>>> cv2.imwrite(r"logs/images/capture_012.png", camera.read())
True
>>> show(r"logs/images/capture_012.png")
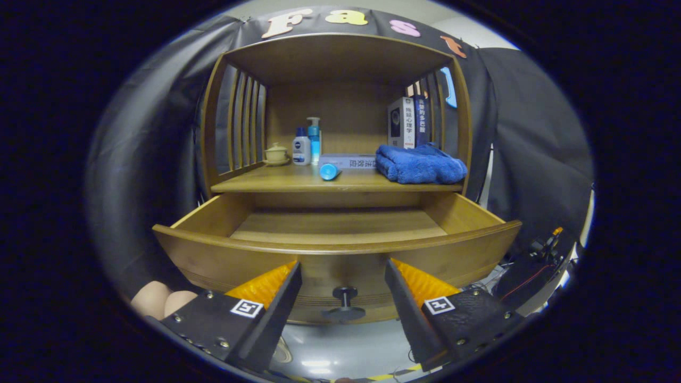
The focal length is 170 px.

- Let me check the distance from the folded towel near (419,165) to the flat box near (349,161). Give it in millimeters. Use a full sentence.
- The folded towel near (419,165) and the flat box near (349,161) are 217 mm apart.
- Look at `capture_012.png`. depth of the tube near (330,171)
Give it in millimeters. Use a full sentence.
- From the lens, the tube near (330,171) is about 313 mm away.
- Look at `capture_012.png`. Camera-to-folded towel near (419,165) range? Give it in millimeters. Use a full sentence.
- From where the picture was taken, the folded towel near (419,165) is about 289 mm away.
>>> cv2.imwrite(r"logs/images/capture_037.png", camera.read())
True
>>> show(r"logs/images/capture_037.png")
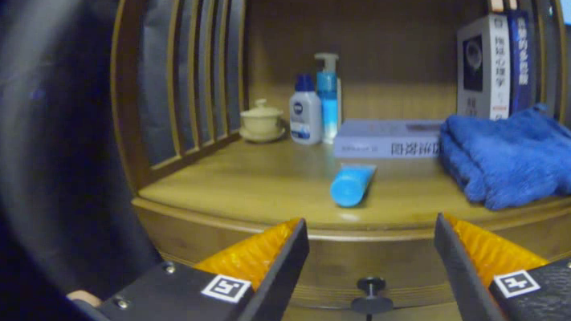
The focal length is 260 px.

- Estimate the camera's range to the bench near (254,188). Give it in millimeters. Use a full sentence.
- The camera sees the bench near (254,188) at a depth of 306 mm.
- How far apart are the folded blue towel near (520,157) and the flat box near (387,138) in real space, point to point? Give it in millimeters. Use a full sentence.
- Going straight from the folded blue towel near (520,157) to the flat box near (387,138) covers 202 mm.
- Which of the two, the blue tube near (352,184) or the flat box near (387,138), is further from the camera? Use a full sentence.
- For the blue tube near (352,184) versus the flat box near (387,138), the deeper object is the flat box.
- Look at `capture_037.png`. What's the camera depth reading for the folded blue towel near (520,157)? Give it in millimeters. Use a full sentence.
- Measured from the camera, the folded blue towel near (520,157) is 161 mm away.
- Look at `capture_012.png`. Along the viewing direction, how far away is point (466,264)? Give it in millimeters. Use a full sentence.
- Point (466,264) has a depth from the camera of 159 mm.
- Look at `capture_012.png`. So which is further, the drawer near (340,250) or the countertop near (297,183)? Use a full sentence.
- Between the drawer near (340,250) and the countertop near (297,183), the one lying at greater depth is the countertop.
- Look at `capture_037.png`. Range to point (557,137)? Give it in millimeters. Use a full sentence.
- From the lens, point (557,137) is about 168 mm away.
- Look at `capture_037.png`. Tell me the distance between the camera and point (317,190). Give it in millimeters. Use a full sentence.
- The photo places point (317,190) at a depth of 285 mm.
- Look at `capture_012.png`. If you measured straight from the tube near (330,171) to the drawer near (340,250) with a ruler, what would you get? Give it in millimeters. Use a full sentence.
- The actual distance between the tube near (330,171) and the drawer near (340,250) is close to 207 mm.
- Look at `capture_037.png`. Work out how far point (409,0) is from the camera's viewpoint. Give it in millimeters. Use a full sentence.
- The depth of point (409,0) is 392 mm.
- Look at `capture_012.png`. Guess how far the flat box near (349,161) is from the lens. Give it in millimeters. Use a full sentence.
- Along the camera's viewing axis, the flat box near (349,161) is 461 mm out.
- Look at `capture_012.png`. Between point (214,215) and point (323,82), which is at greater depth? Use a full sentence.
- Out of point (214,215) and point (323,82), the one further from the camera is point (323,82).
